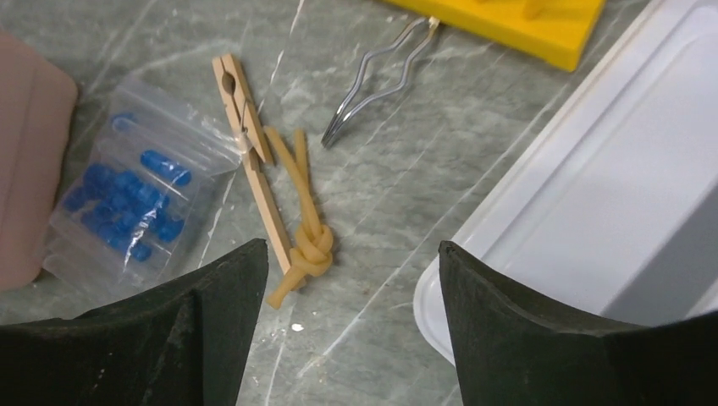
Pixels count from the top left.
camera-to-tan wooden clamp at pixel [254, 161] distance - 0.257 m
the white lid at pixel [609, 211] horizontal offset from tool tip - 0.149 m right
the white lid at pixel [609, 211] forward offset from the fingertips along the gripper's axis - 0.052 m
